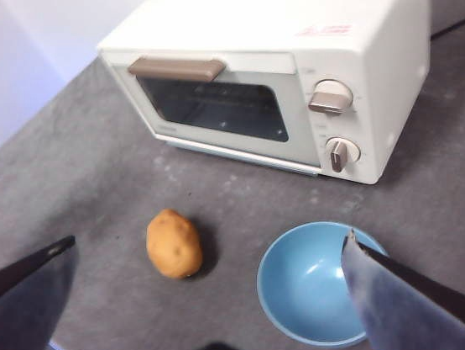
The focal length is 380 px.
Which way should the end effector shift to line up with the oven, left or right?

Right.

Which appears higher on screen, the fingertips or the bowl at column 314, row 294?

The fingertips.

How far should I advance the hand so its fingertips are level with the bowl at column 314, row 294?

0.202 m.

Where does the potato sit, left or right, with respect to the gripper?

Left.

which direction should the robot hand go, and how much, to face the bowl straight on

Right by 0.106 m; down by 0.184 m.

